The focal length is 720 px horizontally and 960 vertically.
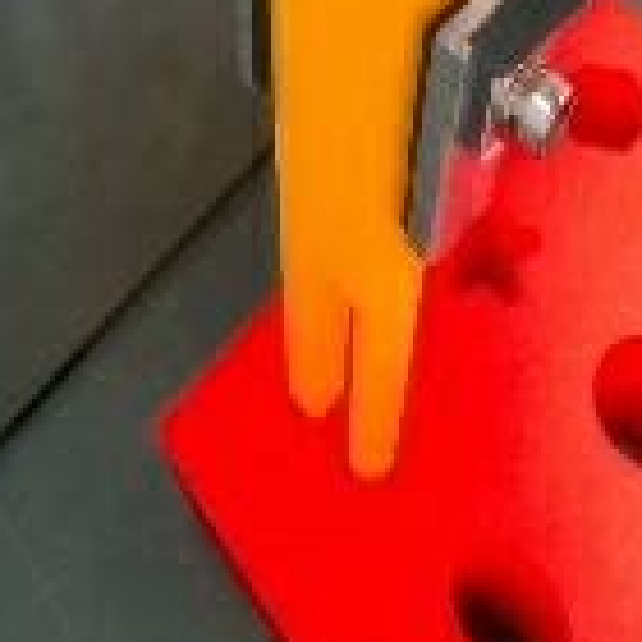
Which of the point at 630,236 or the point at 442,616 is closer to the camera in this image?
the point at 442,616

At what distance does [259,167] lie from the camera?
350 millimetres

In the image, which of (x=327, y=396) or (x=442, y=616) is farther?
(x=327, y=396)

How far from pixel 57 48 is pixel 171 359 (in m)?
0.110

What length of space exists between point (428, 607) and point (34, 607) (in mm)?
153

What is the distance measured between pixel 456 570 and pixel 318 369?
6.1 cm

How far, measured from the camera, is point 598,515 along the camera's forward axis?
0.695 ft

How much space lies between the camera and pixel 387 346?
18.0cm

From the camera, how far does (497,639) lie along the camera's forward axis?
0.795 feet

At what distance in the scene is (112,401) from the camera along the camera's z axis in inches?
11.96

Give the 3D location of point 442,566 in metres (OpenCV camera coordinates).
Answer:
(0.035, 0.053, 0.210)

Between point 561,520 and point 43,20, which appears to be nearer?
point 561,520

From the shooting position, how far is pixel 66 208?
302 millimetres

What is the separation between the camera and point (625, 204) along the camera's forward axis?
25.6 cm

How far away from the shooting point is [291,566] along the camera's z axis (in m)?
0.215

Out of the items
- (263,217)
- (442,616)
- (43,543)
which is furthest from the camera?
(263,217)

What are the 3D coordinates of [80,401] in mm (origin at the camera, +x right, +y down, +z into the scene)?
(-102, 25, 305)

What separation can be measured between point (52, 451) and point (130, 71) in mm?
127

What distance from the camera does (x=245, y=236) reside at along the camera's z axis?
0.333 meters

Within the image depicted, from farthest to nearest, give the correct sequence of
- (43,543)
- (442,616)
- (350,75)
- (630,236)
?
(43,543)
(630,236)
(442,616)
(350,75)

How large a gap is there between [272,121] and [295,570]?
184 millimetres

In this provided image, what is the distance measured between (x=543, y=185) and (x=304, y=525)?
5.04 inches

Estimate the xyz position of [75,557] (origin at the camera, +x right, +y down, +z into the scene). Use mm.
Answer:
(-94, 68, 276)
